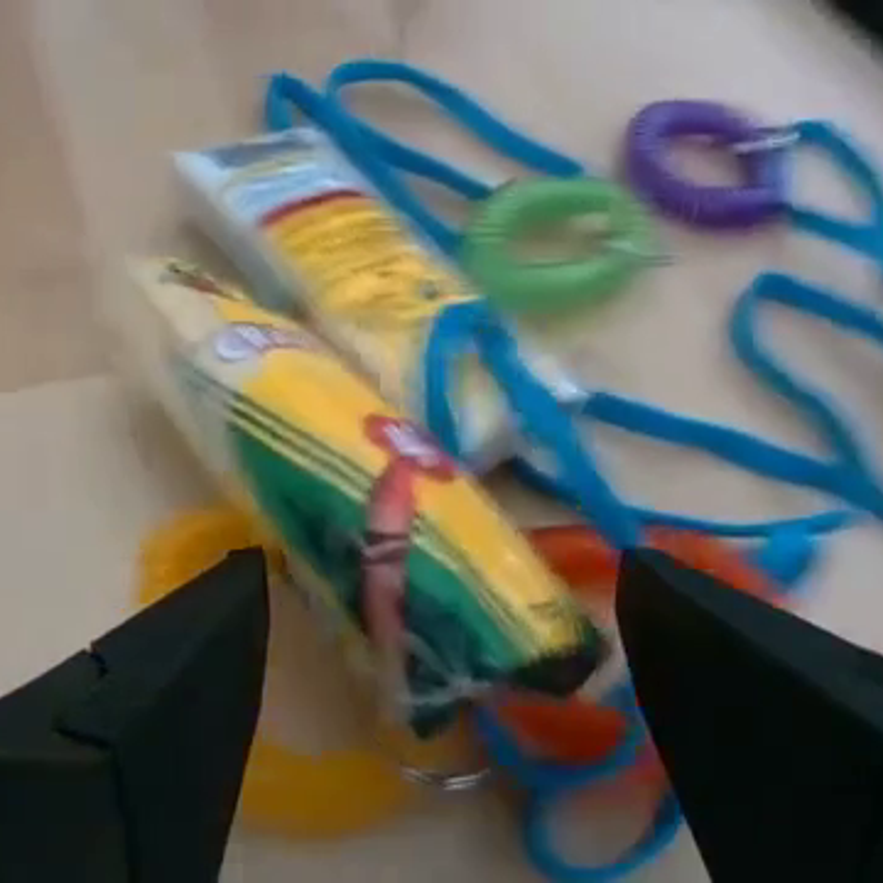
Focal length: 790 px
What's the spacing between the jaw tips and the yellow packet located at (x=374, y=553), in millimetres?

12 millimetres

